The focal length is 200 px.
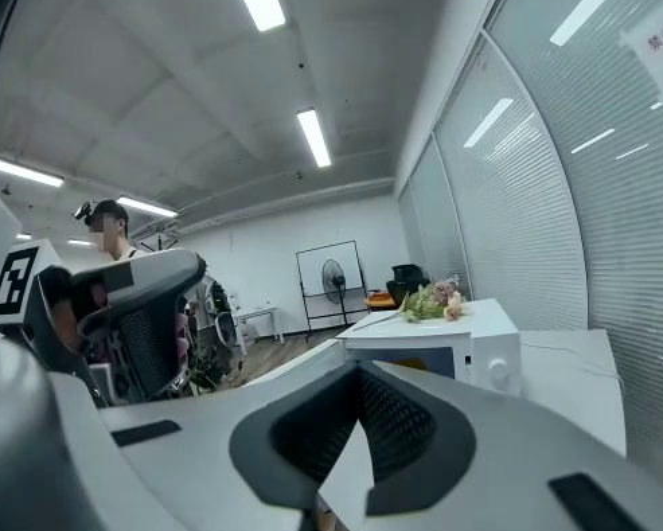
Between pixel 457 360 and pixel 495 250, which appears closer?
pixel 457 360

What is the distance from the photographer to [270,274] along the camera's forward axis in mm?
4906

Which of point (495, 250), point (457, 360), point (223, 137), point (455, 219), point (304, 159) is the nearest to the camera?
point (457, 360)

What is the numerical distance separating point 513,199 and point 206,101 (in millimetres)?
3962

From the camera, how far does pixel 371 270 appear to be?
4.45 metres

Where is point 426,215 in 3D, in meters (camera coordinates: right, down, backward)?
(1.339, -0.715, -2.635)

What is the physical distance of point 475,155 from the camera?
1226mm

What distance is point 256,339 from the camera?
5117 mm

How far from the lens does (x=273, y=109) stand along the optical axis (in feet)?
9.53

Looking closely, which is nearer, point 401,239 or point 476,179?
point 476,179

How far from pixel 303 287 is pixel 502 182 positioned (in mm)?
4162

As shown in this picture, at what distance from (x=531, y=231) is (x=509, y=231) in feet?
0.70

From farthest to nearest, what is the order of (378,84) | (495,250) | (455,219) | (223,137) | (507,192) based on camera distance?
1. (223,137)
2. (378,84)
3. (455,219)
4. (495,250)
5. (507,192)

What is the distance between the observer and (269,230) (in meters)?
4.91

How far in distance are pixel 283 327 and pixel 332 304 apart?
4.614 feet

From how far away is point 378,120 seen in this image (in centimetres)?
332.0

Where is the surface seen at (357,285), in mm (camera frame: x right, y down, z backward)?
(560, 447, -4443)

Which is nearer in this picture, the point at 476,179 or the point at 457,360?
the point at 457,360

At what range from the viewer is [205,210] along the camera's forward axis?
5123 mm

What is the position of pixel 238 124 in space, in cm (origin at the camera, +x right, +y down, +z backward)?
(-167.3, -244.3, -304.8)

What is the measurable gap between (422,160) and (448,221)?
907 millimetres

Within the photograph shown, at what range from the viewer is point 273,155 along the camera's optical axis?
168.51 inches

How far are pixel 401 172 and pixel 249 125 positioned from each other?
9.414ft
